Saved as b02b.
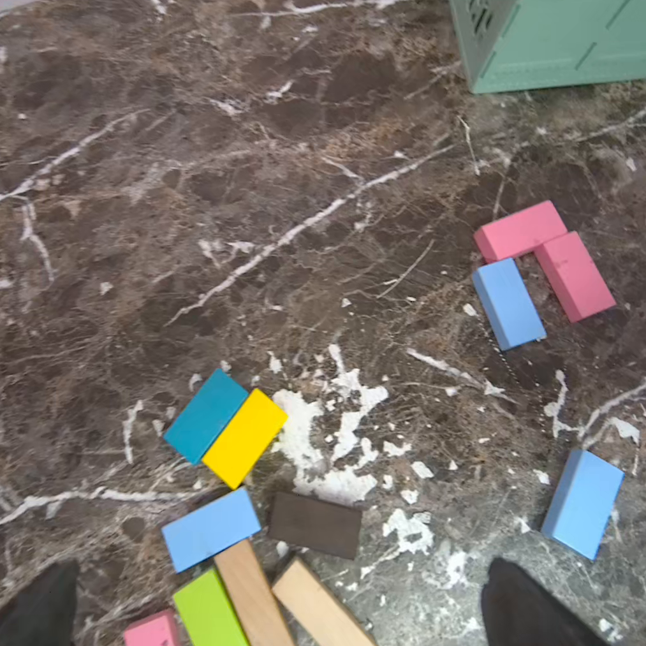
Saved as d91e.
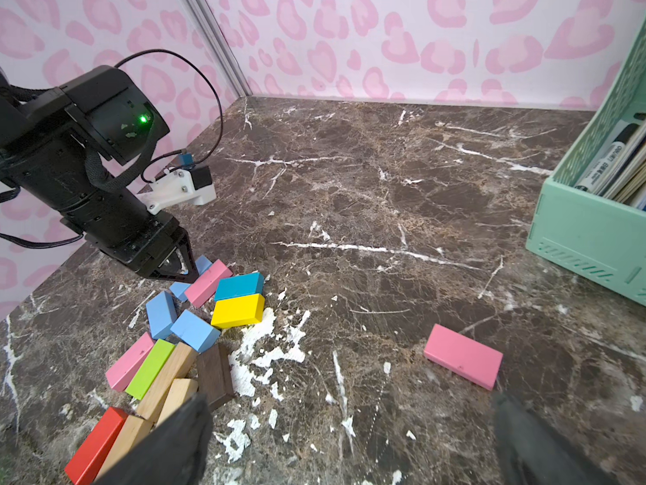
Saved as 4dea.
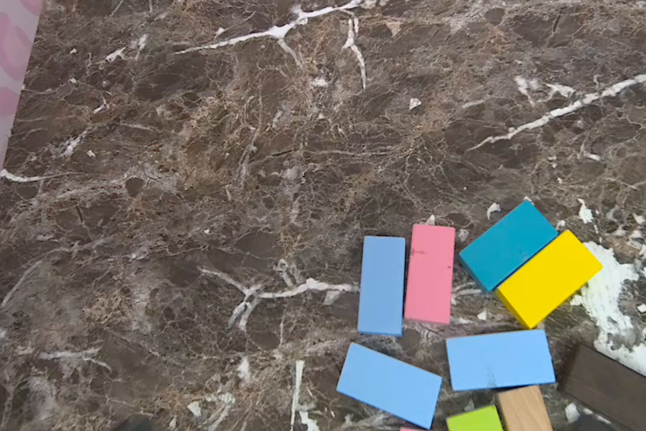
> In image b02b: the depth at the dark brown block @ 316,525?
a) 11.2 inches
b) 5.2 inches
a)
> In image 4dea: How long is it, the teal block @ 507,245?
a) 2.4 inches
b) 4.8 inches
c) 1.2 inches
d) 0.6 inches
a)
